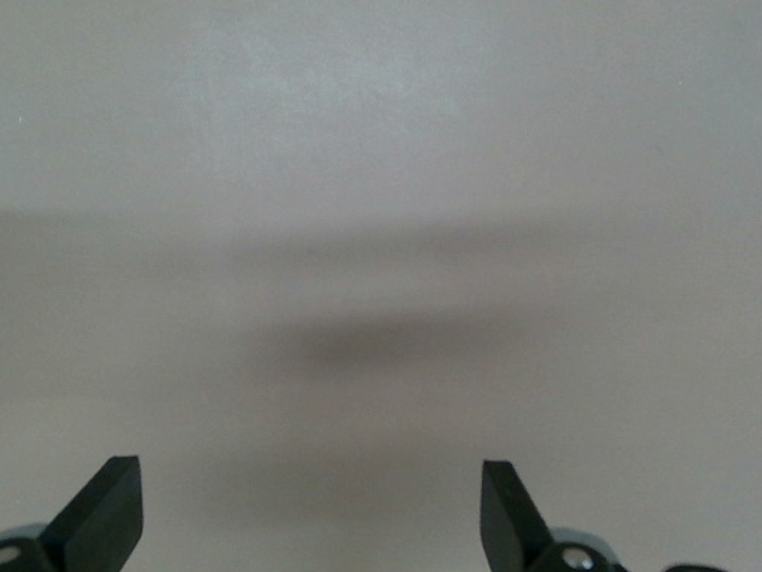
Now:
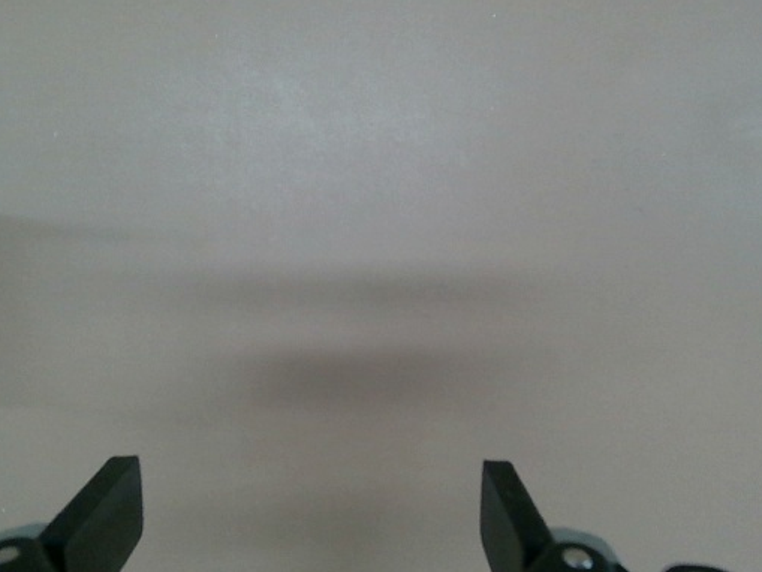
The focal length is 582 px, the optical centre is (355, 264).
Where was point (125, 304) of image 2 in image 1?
[111, 291]
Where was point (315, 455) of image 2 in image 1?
[321, 432]
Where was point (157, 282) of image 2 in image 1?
[142, 265]
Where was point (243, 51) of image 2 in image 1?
[204, 11]
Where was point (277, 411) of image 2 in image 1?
[278, 389]
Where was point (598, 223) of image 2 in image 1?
[608, 167]
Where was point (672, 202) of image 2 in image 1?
[692, 136]
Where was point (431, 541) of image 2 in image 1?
[449, 512]
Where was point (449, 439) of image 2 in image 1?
[460, 407]
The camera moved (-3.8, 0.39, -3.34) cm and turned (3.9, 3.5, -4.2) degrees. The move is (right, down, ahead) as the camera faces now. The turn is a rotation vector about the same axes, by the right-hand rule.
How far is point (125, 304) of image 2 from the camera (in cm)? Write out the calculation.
In image 1: (111, 291)
Lens distortion: small
Corrected for the turn = (111, 291) rotated by (-3.9, -3.5, 4.2) degrees = (64, 312)
Disparity in x = 64 - 125 = -61 px
Pixels from centre = 64 - 355 = -291 px
Depth = (focal length * move right - pixels from centre * move ahead) / disparity = (582 * (-3.8) - (-291) * (-3.34)) / (-61) = (-2211.6 - 971.94) / (-61) = -3183.54 / (-61) = 52.2 cm
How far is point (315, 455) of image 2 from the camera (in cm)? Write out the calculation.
In image 1: (321, 432)
Lens distortion: small
Corrected for the turn = (321, 432) rotated by (-3.9, -3.5, 4.2) degrees = (270, 473)
Disparity in x = 270 - 315 = -45 px
Pixels from centre = 270 - 355 = -85 px
Depth = (focal length * move right - pixels from centre * move ahead) / disparity = (582 * (-3.8) - (-85) * (-3.34)) / (-45) = (-2211.6 - 283.9) / (-45) = -2495.5 / (-45) = 55.5 cm
